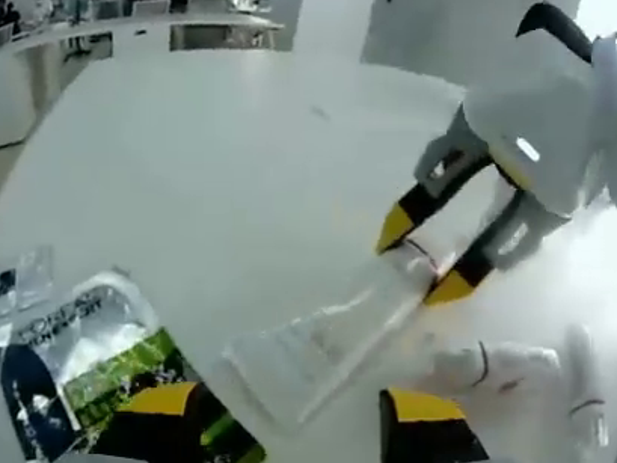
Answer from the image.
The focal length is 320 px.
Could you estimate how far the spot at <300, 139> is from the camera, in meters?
approx. 0.398 meters
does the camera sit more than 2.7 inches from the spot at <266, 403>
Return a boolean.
true
